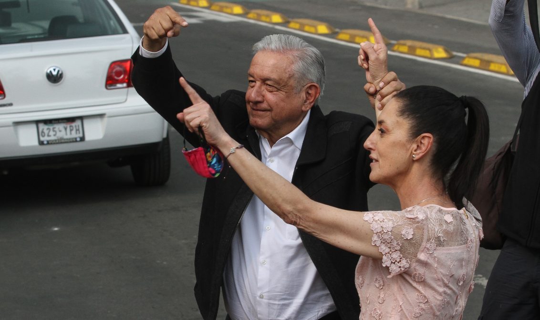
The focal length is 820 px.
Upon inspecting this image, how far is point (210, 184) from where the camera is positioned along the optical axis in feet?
10.1

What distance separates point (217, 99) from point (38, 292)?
7.81 feet

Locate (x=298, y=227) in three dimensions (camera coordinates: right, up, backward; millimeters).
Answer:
(84, -198, -2420)

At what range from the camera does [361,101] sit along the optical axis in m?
10.0

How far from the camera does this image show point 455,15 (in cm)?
1747

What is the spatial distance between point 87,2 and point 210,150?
15.8 feet

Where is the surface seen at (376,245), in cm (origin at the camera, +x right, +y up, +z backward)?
(30, -25, -235)

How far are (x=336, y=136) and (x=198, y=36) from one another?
12.3 meters

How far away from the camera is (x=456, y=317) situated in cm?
251

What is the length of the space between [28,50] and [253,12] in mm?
11564

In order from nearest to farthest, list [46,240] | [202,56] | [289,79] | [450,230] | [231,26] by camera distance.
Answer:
[450,230], [289,79], [46,240], [202,56], [231,26]

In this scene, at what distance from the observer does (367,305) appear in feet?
8.12

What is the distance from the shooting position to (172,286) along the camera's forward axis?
5074 mm

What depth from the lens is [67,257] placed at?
5496mm

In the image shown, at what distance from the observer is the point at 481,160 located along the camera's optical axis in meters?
2.53

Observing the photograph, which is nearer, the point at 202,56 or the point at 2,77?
the point at 2,77

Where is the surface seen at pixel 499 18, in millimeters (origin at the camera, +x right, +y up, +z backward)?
(904, 556, -3234)

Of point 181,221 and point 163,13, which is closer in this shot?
point 163,13

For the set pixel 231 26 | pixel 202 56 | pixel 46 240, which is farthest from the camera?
pixel 231 26

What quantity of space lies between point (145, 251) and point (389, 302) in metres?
3.40

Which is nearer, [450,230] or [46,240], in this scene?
[450,230]

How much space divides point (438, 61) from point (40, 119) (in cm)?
813

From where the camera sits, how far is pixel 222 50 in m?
13.5
